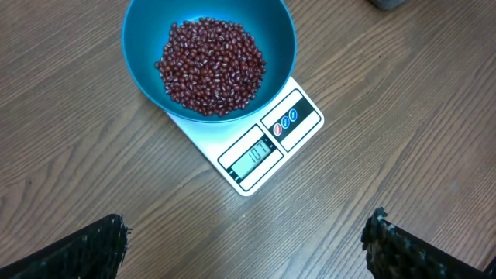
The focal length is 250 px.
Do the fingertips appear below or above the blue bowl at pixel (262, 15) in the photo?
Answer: below
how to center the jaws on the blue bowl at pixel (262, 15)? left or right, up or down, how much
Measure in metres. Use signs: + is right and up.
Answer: [0.015, 0.074]
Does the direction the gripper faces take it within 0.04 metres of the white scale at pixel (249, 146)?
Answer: no
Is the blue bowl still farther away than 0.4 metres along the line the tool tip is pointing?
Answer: no
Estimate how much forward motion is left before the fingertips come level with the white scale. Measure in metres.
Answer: 0.208
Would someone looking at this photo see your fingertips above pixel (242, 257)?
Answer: yes
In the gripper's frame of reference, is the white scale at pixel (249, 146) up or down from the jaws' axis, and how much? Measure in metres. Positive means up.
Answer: -0.073
